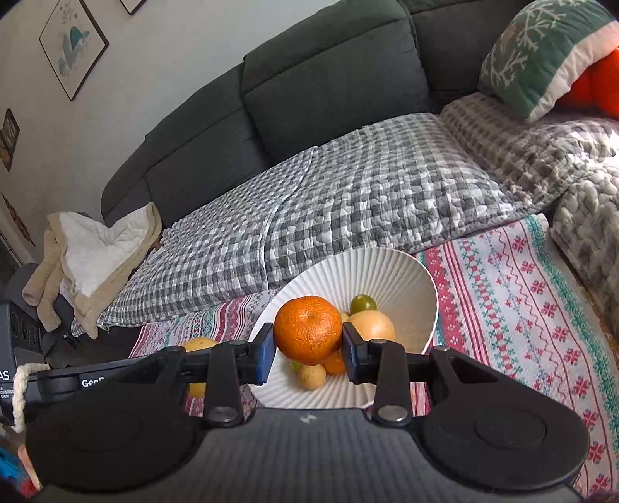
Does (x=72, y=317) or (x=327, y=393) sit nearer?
(x=327, y=393)

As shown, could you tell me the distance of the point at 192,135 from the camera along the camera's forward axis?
0.955 m

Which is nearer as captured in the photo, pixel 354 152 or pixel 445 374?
pixel 445 374

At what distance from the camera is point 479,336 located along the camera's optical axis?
21.2 centimetres

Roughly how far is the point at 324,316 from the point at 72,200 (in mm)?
2204

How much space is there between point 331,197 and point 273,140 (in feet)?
1.727

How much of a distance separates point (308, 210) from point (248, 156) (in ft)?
1.850

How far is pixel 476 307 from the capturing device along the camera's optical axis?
9.21 inches

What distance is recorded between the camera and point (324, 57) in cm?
65.9

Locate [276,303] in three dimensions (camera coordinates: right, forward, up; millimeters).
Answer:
(-38, 355, -51)

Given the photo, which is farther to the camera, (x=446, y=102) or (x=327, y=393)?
(x=446, y=102)

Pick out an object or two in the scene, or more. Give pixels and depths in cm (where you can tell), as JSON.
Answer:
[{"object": "orange mandarin", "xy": [308, 329], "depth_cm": 12.3}, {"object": "green fruit", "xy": [363, 304]}, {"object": "beige blanket", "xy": [89, 255], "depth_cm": 108.0}, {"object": "pale orange fruit", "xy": [375, 327], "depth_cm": 22.2}, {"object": "small yellow fruit", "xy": [312, 377], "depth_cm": 23.9}]

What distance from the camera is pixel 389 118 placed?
65.7 cm

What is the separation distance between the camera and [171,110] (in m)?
1.076

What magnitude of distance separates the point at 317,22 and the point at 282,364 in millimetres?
893

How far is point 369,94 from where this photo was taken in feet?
2.175

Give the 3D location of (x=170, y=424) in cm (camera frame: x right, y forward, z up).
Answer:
(-2.9, 4.9, -3.4)

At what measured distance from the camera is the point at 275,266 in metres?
0.439
